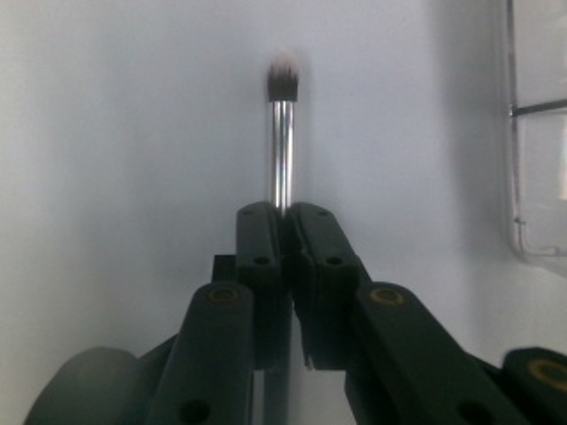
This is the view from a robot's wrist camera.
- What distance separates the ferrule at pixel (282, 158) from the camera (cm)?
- About 10.7 centimetres from the camera.
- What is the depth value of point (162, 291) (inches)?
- Maybe 4.4 inches.
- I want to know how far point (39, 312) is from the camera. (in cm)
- Roughly 10.9 centimetres.
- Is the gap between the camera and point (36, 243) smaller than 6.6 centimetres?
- no
